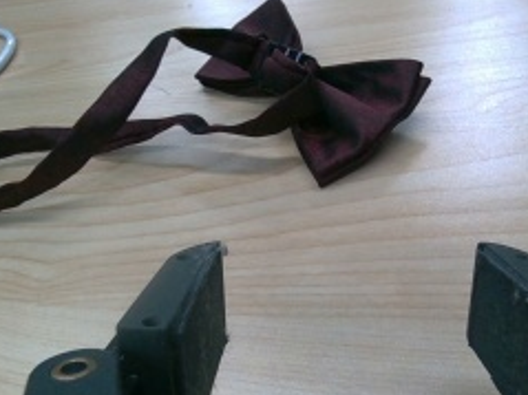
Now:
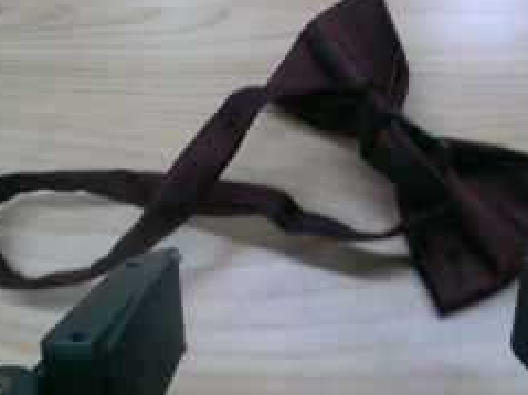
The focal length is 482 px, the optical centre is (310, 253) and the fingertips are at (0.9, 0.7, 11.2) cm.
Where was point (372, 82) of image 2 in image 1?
[265, 37]
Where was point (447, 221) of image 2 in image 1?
[322, 119]
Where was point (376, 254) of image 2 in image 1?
[272, 159]
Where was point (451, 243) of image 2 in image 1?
[328, 136]
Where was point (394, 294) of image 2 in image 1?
[284, 180]
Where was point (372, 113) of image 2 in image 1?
[262, 51]
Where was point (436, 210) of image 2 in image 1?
[313, 111]
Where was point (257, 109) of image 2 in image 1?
[165, 46]
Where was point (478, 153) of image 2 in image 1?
[346, 71]
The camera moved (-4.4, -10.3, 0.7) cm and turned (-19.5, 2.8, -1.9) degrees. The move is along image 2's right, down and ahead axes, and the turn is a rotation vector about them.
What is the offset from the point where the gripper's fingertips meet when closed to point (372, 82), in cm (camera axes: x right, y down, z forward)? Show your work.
Same point in image 1: (265, 37)
Lens distortion: small
Without the rotation = (265, 37) rotated by (19.5, -2.8, 1.9) degrees = (238, -212)
Shift in y = -212 - 82 = -294 px
Pixels from centre = -212 - 253 = -465 px
Depth = (focal length · move down - pixels from centre · move ahead) / shift = (482 · (-10.3) - (-465) · 0.7) / (-294) = (-4964.6 - (-325.5)) / (-294) = -4639.1 / (-294) = 15.8 cm
Right of the camera = (x - centre x) · depth / focal length = (372 - 310) · 15.8 / 482 = 2.0 cm
Down from the camera = (y - centre y) · depth / focal length = (82 - 253) · 15.8 / 482 = -5.6 cm
Offset = (right, down, depth) - fingertips = (2.0, -5.6, 15.8) - (0.9, 0.7, 11.2) = (1.1, -6.3, 4.6) cm
Between the fingers? no
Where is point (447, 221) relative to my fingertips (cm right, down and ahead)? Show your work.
Same point in image 1: (322, 119)
Lens distortion: small
Without the rotation = (322, 119) rotated by (19.5, -2.8, 1.9) degrees = (307, -85)
Shift in y = -85 - 221 = -306 px
Pixels from centre = -85 - 253 = -338 px
Depth = (focal length · move down - pixels from centre · move ahead) / shift = (482 · (-10.3) - (-338) · 0.7) / (-306) = (-4964.6 - (-236.6)) / (-306) = -4728 / (-306) = 15.5 cm
Right of the camera = (x - centre x) · depth / focal length = (447 - 310) · 15.5 / 482 = 4.4 cm
Down from the camera = (y - centre y) · depth / focal length = (221 - 253) · 15.5 / 482 = -1.0 cm
Offset = (right, down, depth) - fingertips = (4.4, -1.0, 15.5) - (0.9, 0.7, 11.2) = (3.5, -1.7, 4.3) cm
Between the fingers? no
